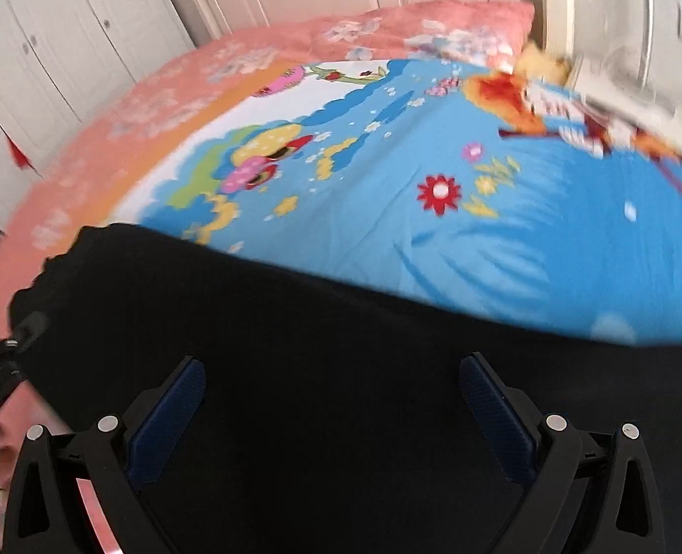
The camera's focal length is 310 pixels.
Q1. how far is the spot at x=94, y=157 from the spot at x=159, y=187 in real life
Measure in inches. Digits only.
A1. 23.6

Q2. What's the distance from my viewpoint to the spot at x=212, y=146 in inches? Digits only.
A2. 13.7

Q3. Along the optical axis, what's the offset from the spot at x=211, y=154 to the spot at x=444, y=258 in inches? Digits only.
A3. -6.5

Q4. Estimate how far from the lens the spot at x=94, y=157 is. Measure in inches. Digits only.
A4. 24.2

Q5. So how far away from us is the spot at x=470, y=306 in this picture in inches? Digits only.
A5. 6.0

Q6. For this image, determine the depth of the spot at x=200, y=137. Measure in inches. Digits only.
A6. 14.5

